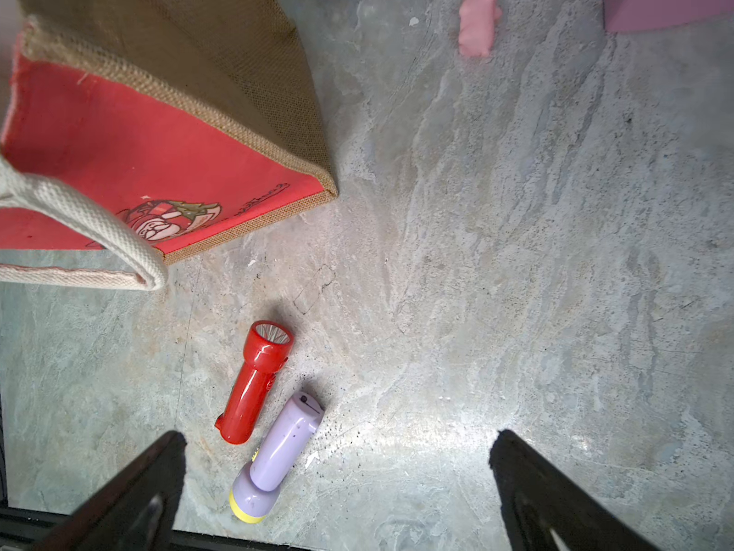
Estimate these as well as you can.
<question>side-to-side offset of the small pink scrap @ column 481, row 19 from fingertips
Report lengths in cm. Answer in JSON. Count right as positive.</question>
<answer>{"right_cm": 11.6}</answer>
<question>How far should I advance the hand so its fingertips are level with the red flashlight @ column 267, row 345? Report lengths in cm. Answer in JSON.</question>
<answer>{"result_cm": 16.7}</answer>
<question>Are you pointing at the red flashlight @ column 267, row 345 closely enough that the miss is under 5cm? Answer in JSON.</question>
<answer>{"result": false}</answer>
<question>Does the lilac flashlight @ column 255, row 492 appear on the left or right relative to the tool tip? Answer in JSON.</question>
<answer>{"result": "left"}</answer>
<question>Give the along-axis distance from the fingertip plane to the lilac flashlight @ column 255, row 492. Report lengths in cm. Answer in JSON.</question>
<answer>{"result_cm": 11.5}</answer>
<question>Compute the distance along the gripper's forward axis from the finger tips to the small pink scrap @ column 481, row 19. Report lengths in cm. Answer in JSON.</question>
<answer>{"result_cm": 24.0}</answer>
